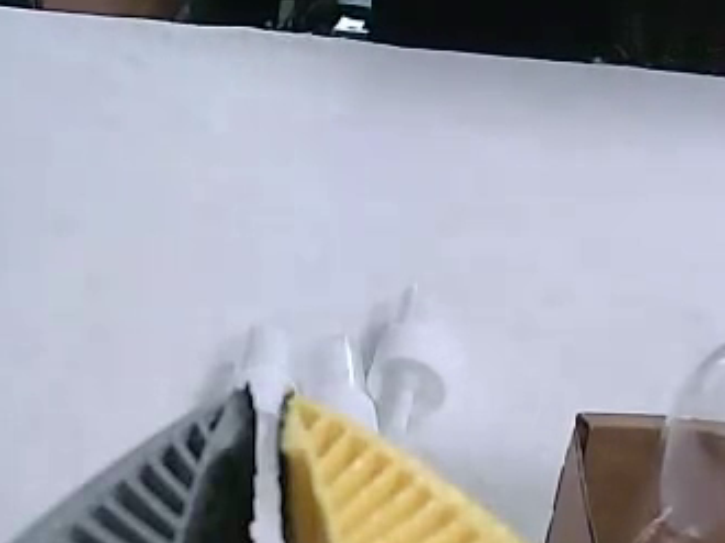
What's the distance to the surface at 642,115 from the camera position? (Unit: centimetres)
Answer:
44.5 centimetres.
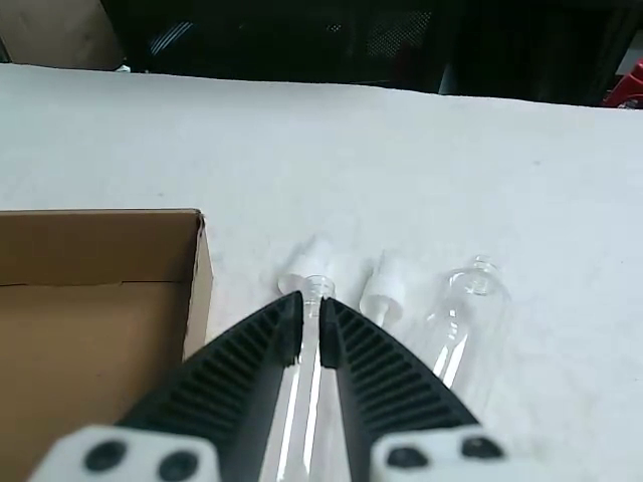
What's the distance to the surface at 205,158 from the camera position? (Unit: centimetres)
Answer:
39.0 centimetres.
